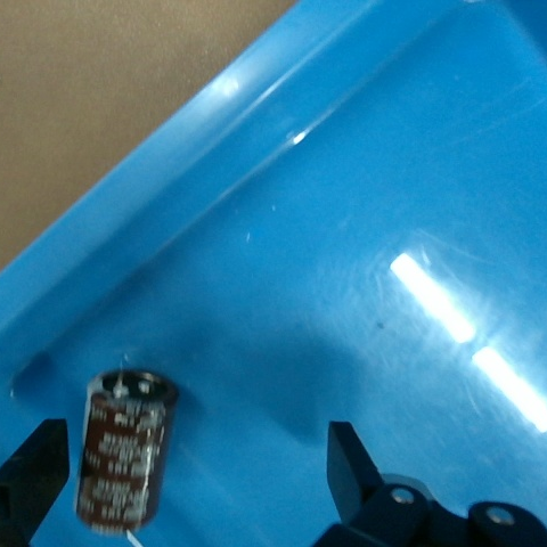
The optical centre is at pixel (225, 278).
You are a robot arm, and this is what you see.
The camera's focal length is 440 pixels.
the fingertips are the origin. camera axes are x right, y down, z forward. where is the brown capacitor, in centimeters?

(-2.0, -2.2, -2.8)

